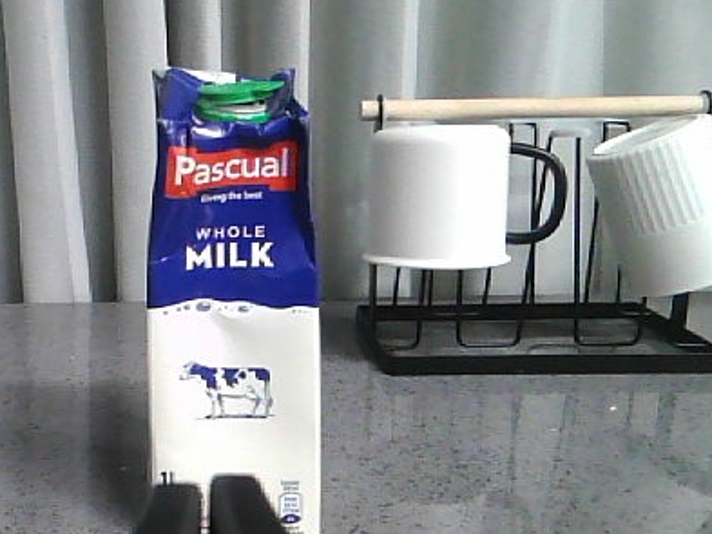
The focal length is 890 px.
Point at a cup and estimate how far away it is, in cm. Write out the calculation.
Location: (437, 190)
Endpoints: (465, 125), (465, 268)
Apparent size = 268 − 125 = 143 px
Physical size ≈ 8.8 cm
Depth = focal length × physical size / apparent size = 890 × 8.8 / 143 = 54.8 cm
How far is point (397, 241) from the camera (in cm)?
57.2
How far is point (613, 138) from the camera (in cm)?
61.5
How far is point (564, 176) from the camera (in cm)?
57.2
